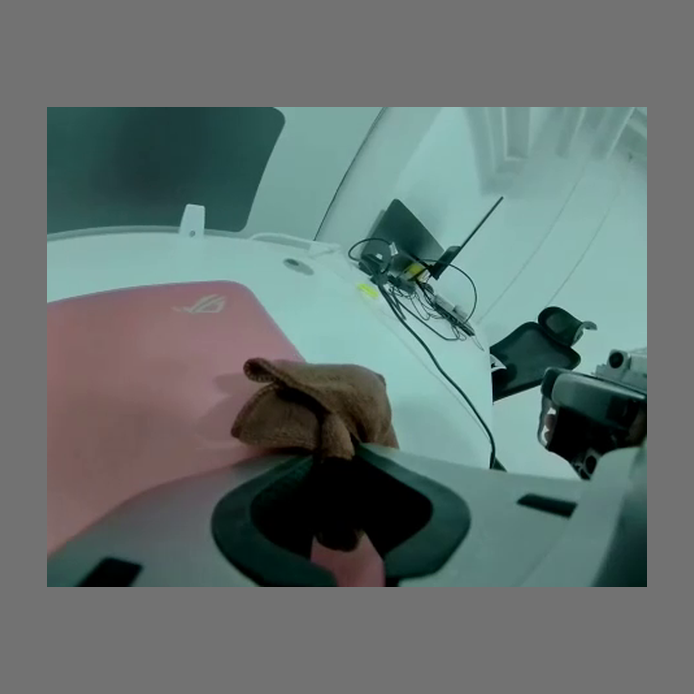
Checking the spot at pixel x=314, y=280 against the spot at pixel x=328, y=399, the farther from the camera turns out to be the spot at pixel x=314, y=280.
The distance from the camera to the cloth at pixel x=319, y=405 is 100 millimeters.
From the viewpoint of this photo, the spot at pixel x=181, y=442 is 89 millimeters away.
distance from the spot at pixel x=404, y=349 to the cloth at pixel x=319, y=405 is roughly 269 millimeters
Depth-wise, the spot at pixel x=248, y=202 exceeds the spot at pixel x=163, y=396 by 194 millimeters.
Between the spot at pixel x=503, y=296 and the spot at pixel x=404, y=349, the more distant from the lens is the spot at pixel x=503, y=296.
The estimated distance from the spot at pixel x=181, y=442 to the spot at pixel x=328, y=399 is 96 millimeters.
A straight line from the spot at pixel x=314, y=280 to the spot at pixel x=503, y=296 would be 1509 millimeters long.
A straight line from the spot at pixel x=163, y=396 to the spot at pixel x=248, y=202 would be 365 millimeters long.
